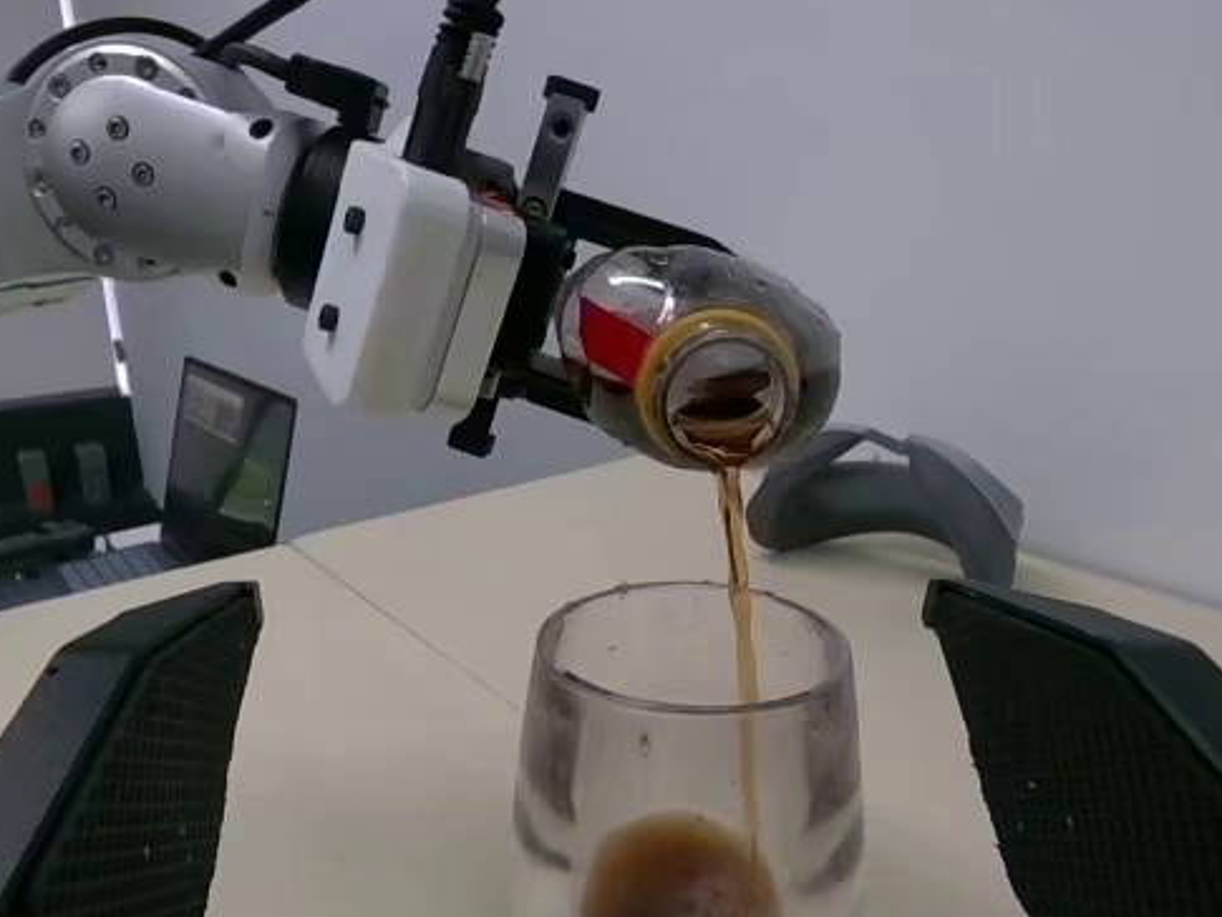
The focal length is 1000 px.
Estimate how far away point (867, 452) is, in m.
0.655
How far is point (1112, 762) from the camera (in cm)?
7.3
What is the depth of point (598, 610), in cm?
22.7
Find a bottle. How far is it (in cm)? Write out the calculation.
Location: (699, 356)
Edge pixels: (563, 357), (837, 357)
Apparent size = 837 - 563 = 274 px
Physical size ~ 5.6 cm
Depth = focal length * physical size / apparent size = 1000 * 5.6 / 274 = 20.4 cm
